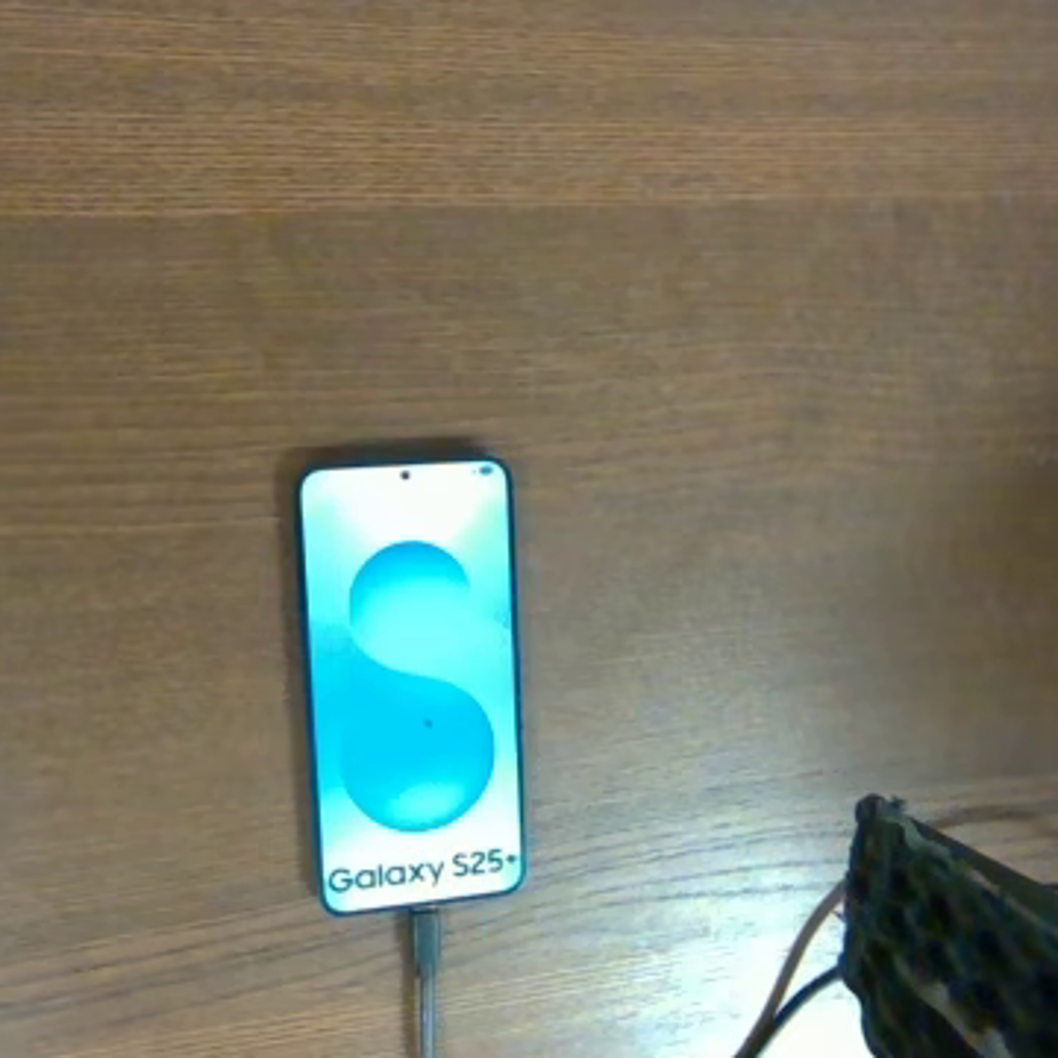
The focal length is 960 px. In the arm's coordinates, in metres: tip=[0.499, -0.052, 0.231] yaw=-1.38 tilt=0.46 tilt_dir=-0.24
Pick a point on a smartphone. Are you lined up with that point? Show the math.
Smartphone: pixel (409, 539)
Spot straight below the gripper: (258, 603)
Error right in the image ≈ 0.051 m
Error up in the image ≈ 0.022 m
Image right, in the arm's axes = (cos(yaw), sin(yaw)) = (cos(-1.38), sin(-1.38)) = (0.190, -0.982)
Image up, in the arm's axes = (-sin(yaw), cos(yaw)) = (0.982, 0.190)
Move = error right * image right + error up * image up = 0.051 * (0.190, -0.982) + 0.022 * (0.982, 0.190) = (0.031, -0.046) m
Target = tip + move = (0.499, -0.052) + (0.031, -0.046) = (0.530, -0.098) m
Length of the move = sqrt(0.031^2 + (-0.046)^2) = 0.055 m
Lined up (within 0.02 m)? 0.055 >= 0.02, so no
